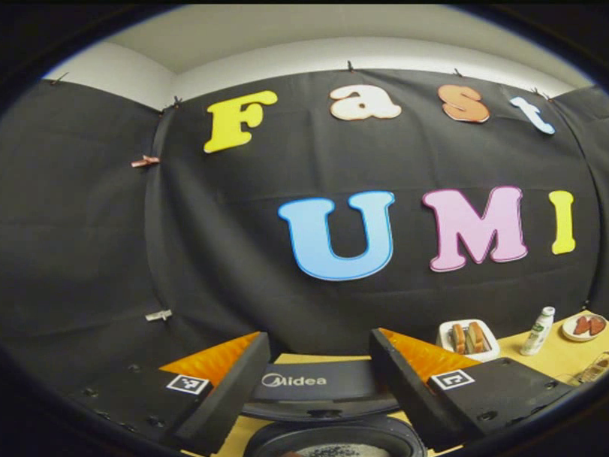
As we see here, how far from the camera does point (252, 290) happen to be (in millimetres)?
711

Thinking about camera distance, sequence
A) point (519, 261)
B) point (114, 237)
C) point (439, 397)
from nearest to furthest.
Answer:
point (439, 397), point (519, 261), point (114, 237)

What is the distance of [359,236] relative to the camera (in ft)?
2.22

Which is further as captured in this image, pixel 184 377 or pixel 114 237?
pixel 114 237

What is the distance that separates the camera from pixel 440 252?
614 millimetres

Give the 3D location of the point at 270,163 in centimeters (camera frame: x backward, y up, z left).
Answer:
(-73.5, 23.6, 10.9)

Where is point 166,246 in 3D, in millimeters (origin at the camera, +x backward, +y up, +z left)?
(-775, -69, 508)

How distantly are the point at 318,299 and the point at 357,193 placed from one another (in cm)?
37.5

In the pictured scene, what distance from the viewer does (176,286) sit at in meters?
0.76

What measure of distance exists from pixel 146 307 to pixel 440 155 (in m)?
1.16

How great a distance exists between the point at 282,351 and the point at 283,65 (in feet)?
4.22

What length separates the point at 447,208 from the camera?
61.6 centimetres

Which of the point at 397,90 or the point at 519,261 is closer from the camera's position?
the point at 519,261

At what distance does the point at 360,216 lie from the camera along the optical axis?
678 millimetres

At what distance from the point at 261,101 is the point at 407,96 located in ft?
1.71

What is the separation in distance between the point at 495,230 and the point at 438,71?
73.6cm

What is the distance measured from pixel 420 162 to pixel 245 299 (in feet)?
2.40

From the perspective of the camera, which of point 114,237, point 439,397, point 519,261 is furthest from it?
point 114,237

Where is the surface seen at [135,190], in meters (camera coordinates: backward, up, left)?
(-0.738, 0.169, 0.644)

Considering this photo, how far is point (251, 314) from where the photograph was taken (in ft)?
2.38

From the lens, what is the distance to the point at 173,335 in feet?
2.48

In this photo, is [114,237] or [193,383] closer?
[193,383]

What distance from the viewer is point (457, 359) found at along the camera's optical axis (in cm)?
8.3
